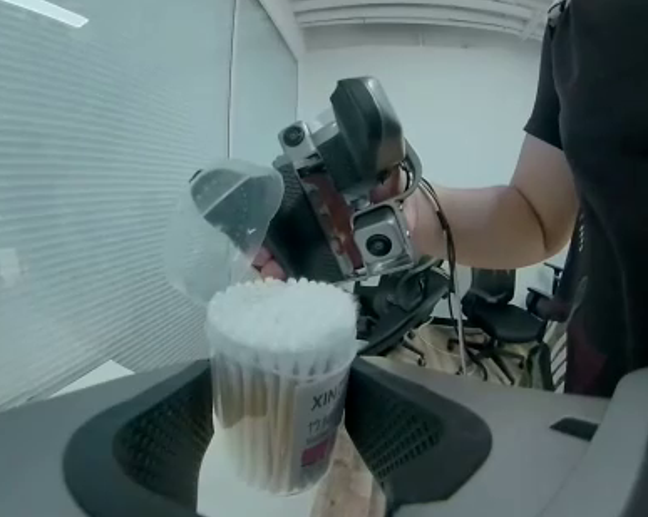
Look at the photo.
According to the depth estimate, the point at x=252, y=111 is 112.2 centimetres from the camera.
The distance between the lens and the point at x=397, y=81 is 185.2 centimetres.
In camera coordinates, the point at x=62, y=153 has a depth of 33.1 centimetres.
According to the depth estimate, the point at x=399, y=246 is 17.8 centimetres from the camera.
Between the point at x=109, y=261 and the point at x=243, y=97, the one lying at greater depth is the point at x=243, y=97.
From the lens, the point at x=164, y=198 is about 66.9 centimetres away.
